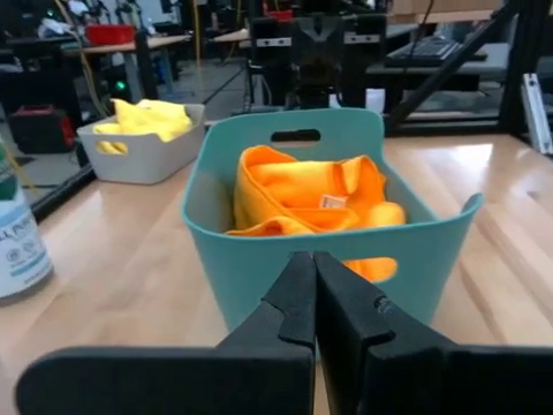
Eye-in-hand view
Query: In this picture, how far from the camera is the point at [248, 265]? No need to be exact. Answer in a sentence.
Result: The scene depth at the point at [248, 265] is 208 mm.
Query: What is the Euclidean distance between the point at [274, 166] and the point at [430, 58]? No need to be exact. Answer in a sentence.
Result: Between the point at [274, 166] and the point at [430, 58], the distance is 890 mm.
Query: I'm trying to tell which is farther from the camera, the point at [47, 196] or the point at [354, 259]. Answer in a sentence.
Result: Of the point at [47, 196] and the point at [354, 259], the more remote from the camera is the point at [47, 196].
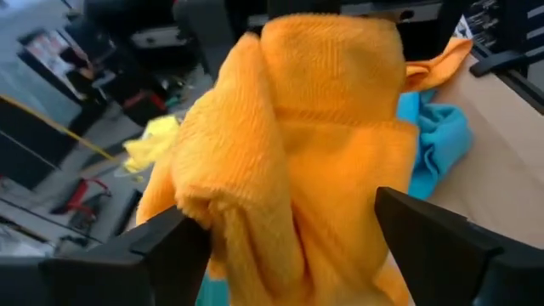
Query: In this picture, how far from the camera is the point at [390, 161]? No need to be exact. Answer in a sentence.
Result: The scene depth at the point at [390, 161] is 114 mm.
Query: What is the Euclidean distance between the point at [48, 76] and the point at [140, 100]? No need to be exact. Answer in a sentence.
Result: Between the point at [48, 76] and the point at [140, 100], the distance is 1699 mm.
Query: I'm trying to tell which is farther from the camera, the point at [140, 100] or the point at [203, 242]. Answer in a sentence.
Result: Of the point at [140, 100] and the point at [203, 242], the more remote from the camera is the point at [140, 100].
